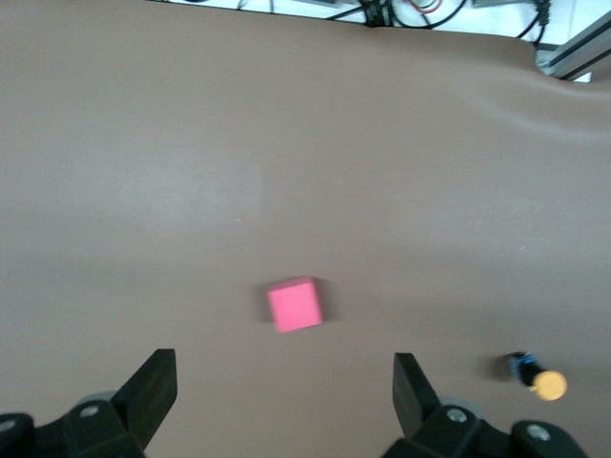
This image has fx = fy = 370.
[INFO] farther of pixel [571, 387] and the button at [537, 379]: pixel [571, 387]
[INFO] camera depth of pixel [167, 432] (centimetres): 58.0
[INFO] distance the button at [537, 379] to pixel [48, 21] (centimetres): 87.4
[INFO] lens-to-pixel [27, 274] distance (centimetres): 58.0
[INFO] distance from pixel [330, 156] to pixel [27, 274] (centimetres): 51.2
